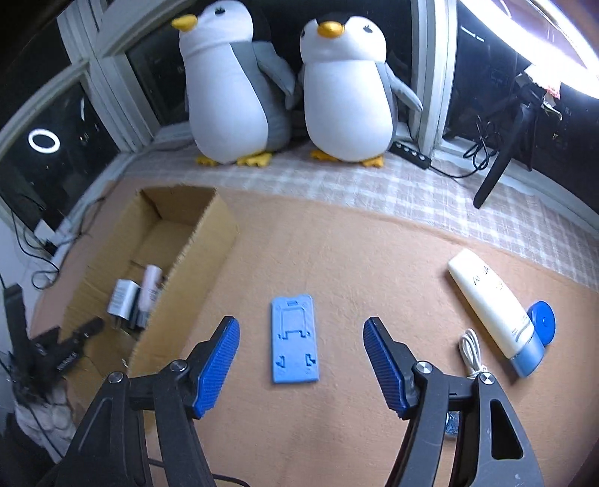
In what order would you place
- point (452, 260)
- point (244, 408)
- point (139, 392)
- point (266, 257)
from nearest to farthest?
1. point (139, 392)
2. point (244, 408)
3. point (452, 260)
4. point (266, 257)

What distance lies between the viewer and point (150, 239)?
28.3cm

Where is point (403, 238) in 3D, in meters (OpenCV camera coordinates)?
(0.109, -0.023, 0.229)

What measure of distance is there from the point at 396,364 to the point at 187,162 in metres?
0.473

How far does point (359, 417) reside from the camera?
15.2 cm

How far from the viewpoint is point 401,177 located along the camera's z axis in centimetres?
27.9

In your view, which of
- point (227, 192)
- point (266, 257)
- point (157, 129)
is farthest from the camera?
point (157, 129)

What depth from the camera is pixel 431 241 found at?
0.221 meters

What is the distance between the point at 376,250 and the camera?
0.744 ft

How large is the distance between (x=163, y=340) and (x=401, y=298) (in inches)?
8.55

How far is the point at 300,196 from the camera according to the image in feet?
0.925

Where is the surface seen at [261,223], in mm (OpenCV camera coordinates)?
(-47, -43, 268)

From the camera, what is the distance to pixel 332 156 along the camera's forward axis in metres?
0.307

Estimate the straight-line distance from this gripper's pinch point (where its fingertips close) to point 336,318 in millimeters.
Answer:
77

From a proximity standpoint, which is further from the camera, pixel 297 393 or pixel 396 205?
pixel 396 205

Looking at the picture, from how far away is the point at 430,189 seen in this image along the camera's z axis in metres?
0.260

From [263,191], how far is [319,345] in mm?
211

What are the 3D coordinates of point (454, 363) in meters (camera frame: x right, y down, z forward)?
(0.136, 0.091, 0.157)

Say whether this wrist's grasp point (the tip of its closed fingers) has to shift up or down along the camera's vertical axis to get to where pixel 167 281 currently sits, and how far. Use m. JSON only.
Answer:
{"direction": "up", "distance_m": 0.019}

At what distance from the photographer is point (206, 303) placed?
0.225 m

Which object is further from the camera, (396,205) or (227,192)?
(227,192)

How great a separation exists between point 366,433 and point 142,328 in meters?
0.253

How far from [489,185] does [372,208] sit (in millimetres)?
167

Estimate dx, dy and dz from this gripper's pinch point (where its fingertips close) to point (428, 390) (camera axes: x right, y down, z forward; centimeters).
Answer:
(4.1, 0.6, -7.0)

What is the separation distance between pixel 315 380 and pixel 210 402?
120 mm

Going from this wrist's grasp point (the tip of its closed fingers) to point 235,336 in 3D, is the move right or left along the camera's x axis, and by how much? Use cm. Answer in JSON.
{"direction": "left", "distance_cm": 3.5}

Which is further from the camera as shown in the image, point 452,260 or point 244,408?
point 452,260
